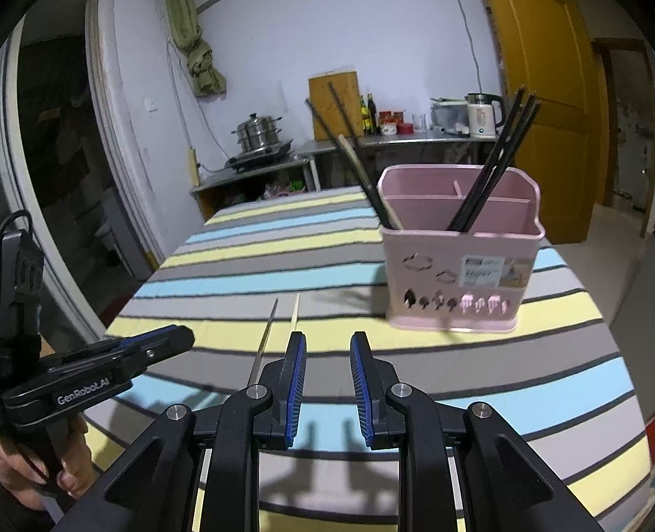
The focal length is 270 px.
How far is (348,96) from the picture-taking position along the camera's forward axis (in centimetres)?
136.0

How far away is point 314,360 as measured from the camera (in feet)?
0.812

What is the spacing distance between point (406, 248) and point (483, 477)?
0.183 meters

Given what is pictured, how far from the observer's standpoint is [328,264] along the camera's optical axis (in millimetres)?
386

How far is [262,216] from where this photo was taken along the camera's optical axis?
61.4 cm

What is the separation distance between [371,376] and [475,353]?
0.180 m

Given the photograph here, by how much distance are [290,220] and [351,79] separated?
128.6 centimetres

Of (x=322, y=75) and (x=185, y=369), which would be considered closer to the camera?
(x=185, y=369)

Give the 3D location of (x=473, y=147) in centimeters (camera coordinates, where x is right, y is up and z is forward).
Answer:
(87.2, 72.0, 131.4)

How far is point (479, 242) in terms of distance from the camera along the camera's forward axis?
0.598 ft

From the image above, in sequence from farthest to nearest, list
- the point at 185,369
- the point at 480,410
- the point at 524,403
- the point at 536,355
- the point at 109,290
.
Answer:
the point at 109,290, the point at 185,369, the point at 536,355, the point at 524,403, the point at 480,410

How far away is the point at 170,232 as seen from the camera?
1.268 m

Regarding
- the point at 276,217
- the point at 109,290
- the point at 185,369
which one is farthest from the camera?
the point at 109,290

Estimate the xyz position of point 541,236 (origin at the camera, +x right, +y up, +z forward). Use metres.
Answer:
(0.170, 0.025, 0.161)

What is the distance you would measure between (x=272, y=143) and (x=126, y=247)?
1.417 meters

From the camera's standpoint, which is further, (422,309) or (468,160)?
(468,160)

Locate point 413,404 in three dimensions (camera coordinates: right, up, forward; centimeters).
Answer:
(2.6, -4.1, 6.9)

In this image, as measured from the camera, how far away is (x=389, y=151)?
4.846ft

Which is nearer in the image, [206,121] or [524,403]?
[524,403]

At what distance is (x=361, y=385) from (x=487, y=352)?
0.189 metres

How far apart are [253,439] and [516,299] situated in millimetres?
241

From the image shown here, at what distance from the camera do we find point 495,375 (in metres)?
0.187

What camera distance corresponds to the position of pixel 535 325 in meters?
0.212
